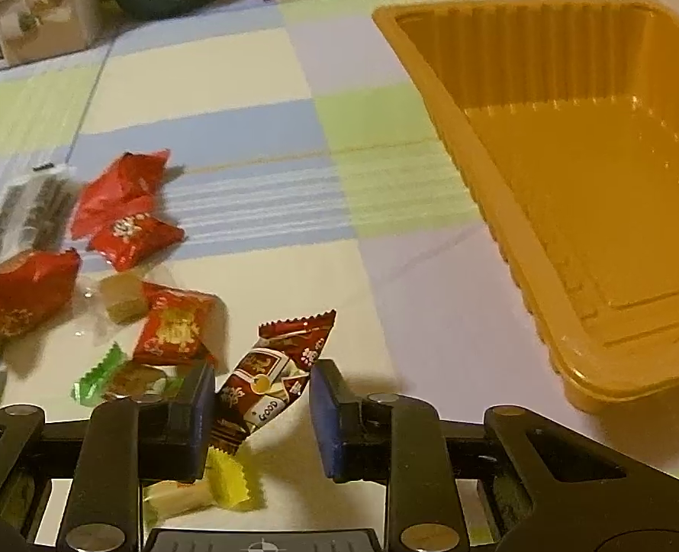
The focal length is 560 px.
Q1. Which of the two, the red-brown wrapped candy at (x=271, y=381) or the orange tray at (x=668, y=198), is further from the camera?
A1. The orange tray.

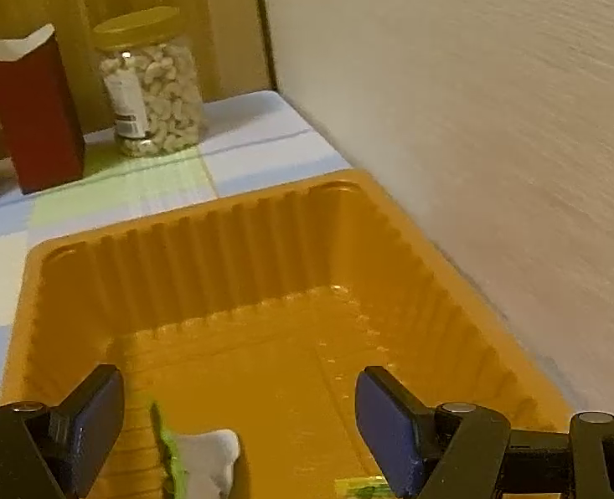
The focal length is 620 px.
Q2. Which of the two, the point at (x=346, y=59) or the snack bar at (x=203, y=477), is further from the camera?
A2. The point at (x=346, y=59).

